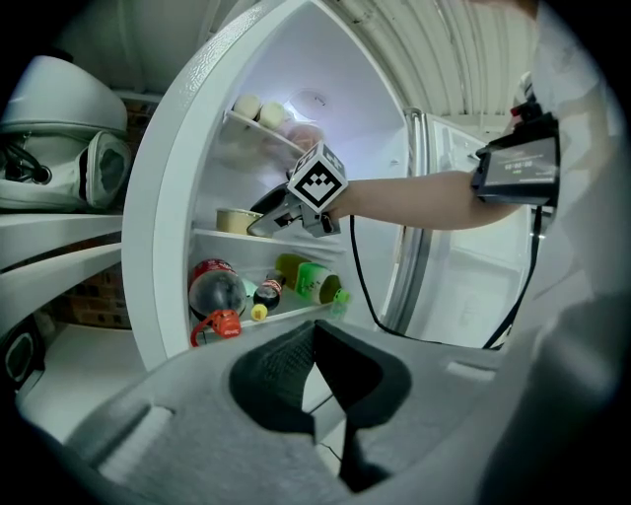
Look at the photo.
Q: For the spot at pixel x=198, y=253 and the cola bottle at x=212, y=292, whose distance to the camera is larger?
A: spot at pixel x=198, y=253
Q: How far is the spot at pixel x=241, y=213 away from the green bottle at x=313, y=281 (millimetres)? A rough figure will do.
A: 261
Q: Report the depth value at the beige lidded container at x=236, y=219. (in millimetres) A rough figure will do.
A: 253
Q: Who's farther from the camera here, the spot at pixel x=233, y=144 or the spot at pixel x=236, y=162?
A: spot at pixel x=236, y=162
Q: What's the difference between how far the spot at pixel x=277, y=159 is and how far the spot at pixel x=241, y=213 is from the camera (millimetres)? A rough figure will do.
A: 80
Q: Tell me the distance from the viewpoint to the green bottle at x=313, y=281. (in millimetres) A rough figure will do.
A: 417
